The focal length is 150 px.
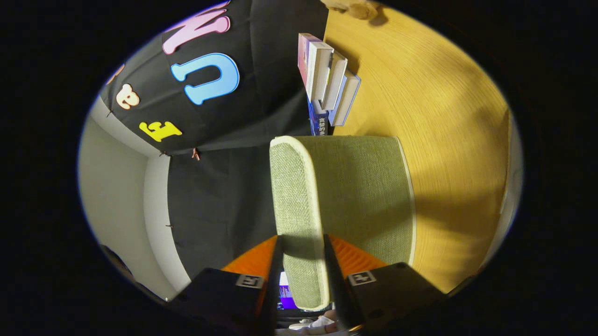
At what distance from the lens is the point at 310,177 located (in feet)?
0.408

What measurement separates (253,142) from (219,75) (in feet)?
1.922

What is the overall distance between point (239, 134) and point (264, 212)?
61.4cm

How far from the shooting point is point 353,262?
0.268 ft

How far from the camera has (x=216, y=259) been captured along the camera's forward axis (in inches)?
32.68

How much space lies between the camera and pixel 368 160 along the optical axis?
6.96 inches

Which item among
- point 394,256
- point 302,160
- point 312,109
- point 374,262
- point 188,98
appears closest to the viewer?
point 374,262

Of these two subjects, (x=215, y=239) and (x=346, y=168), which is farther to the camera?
(x=215, y=239)

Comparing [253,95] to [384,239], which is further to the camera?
[253,95]

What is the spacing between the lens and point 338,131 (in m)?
0.443

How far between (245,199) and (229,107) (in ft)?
2.125

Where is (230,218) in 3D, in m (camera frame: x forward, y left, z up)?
(0.894, 0.482, -0.335)

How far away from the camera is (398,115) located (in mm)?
181

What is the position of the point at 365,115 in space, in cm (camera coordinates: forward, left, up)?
(28.1, -13.1, 14.0)

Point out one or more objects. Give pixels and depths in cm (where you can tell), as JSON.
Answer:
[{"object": "storage box", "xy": [364, 195], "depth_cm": 16.5}, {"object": "pale wall", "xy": [112, 195]}, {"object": "bench", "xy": [444, 139]}]

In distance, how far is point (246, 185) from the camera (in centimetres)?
93.6

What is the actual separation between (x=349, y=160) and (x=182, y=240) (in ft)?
4.605

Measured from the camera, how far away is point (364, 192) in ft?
0.544
